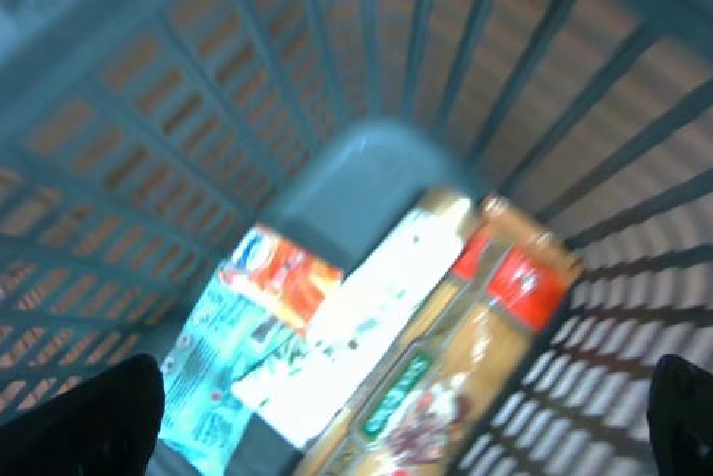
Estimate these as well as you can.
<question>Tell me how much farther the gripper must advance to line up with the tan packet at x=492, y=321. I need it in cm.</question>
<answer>20 centimeters.</answer>
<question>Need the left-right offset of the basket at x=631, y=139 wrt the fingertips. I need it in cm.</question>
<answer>12 centimeters to the right.</answer>
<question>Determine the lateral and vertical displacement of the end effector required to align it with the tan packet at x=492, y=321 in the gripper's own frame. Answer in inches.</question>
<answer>3 inches to the right / 6 inches down.</answer>
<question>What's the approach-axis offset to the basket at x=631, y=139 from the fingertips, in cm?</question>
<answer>16 centimeters.</answer>
